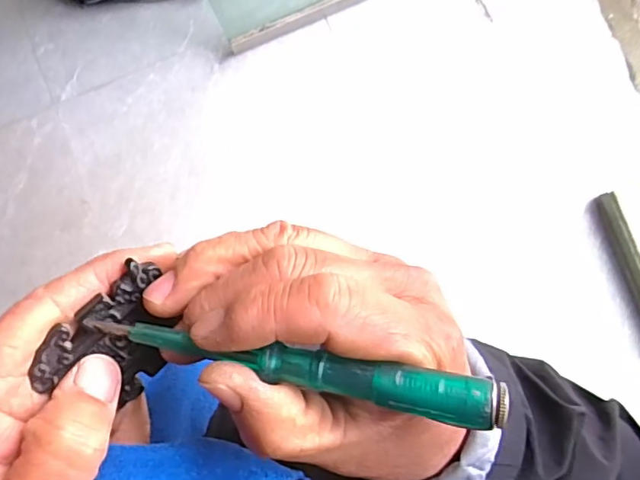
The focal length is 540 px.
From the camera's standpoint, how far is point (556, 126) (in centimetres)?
149.1

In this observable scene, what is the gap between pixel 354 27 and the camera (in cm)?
153.0

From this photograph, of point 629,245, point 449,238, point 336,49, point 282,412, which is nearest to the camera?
point 282,412

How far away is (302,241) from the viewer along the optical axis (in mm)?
203

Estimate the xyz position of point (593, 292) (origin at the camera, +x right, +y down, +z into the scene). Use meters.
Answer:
(0.766, 0.148, 1.510)

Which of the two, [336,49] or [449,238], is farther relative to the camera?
[449,238]

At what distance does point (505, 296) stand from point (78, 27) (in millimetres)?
1518

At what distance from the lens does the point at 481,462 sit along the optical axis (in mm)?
225

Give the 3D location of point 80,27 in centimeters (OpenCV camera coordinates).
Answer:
(-69.4, -61.7, 155.9)

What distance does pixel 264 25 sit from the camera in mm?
1449

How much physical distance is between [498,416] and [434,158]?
1.544 meters

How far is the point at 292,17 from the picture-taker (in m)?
1.449

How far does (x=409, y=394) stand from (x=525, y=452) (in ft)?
0.417

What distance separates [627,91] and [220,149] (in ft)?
3.774

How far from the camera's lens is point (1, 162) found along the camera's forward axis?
5.105ft

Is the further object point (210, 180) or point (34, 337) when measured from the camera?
point (210, 180)

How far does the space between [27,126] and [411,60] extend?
113.7 centimetres

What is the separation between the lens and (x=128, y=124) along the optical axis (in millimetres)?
1532

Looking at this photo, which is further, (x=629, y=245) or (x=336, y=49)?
(x=336, y=49)

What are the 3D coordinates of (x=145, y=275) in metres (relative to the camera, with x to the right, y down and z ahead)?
(-0.066, 0.013, 0.203)

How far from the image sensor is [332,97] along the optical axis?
1.617m

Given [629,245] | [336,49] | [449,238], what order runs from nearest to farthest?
[629,245] < [336,49] < [449,238]

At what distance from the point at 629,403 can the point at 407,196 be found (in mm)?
862
